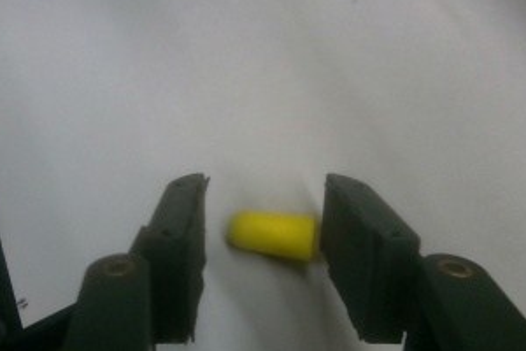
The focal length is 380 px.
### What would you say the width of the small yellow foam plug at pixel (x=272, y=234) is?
1.2 cm.

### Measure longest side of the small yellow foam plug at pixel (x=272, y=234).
2.6 cm.

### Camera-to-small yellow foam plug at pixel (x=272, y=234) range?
10.5 cm.

